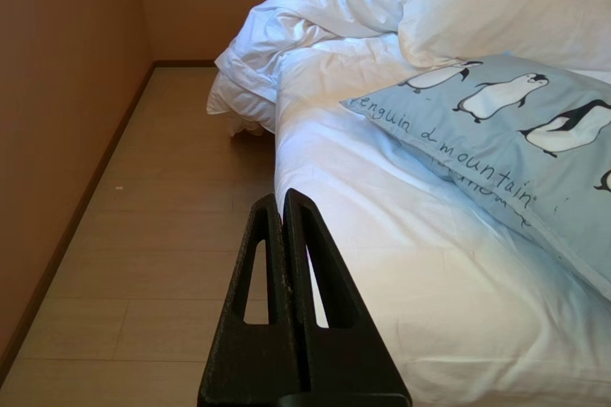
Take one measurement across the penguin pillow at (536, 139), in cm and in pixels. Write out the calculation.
Actual size ~ 23.5 cm
Edges: (485, 210), (583, 76)
Apparent size = sqrt((583 - 485)**2 + (210 - 76)**2) = 166 px
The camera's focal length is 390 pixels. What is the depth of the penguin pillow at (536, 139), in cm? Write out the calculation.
Distance = focal length * actual size / apparent size = 390 * 23.5 / 166 = 55.2 cm
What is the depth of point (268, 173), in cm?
169.2
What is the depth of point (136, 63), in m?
2.21
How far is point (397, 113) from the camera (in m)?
0.67
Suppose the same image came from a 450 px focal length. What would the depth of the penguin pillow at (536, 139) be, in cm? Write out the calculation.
Distance = focal length * actual size / apparent size = 450 * 23.5 / 166 = 63.7 cm
